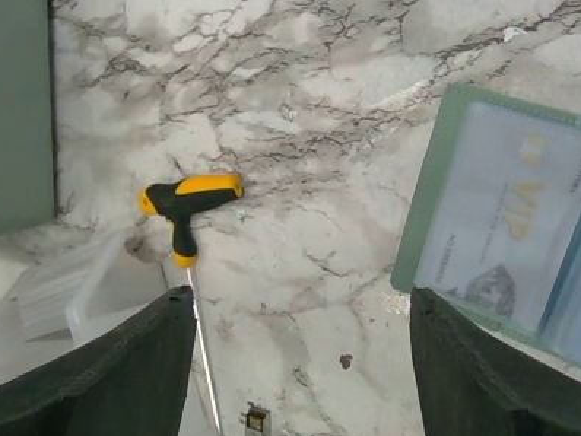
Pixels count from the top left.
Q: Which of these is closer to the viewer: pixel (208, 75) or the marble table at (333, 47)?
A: I'd say the marble table at (333, 47).
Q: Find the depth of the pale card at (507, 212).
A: Close to 9.8 inches.
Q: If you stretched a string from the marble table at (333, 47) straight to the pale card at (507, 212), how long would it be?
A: Looks like 4.9 inches.
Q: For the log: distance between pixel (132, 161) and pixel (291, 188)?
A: Best guess: 5.1 inches.
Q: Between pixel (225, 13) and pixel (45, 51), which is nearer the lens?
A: Pixel (225, 13) is closer to the camera.
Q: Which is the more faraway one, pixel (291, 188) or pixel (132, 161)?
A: The farther one is pixel (132, 161).
